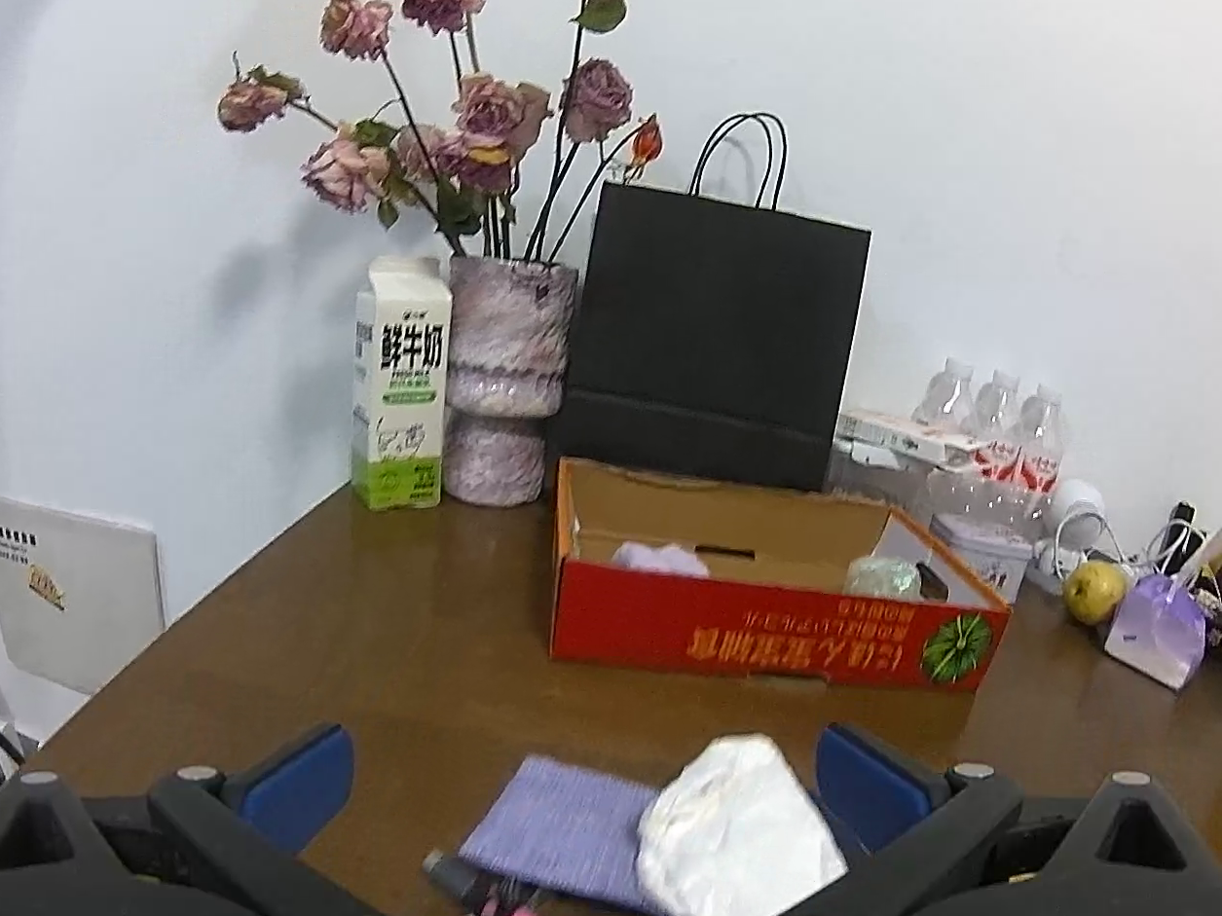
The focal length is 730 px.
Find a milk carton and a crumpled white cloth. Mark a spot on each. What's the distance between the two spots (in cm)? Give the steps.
Milk carton: at (400, 388), depth ≈ 62.5 cm
Crumpled white cloth: at (736, 836), depth ≈ 26.9 cm
Gap across the image ≈ 34.3 cm
Depth gap = 62.5 − 26.9 = 35.6 cm
Distance = √(gap across the image² + depth gap²) = √(34.3² + 35.6²) = 49.4 cm
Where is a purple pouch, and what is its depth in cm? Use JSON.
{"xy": [561, 831], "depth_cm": 30.3}
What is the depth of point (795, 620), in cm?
44.9
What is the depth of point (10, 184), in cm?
71.3
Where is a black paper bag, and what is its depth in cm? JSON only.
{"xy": [717, 340], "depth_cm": 63.2}
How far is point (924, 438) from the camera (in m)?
0.616
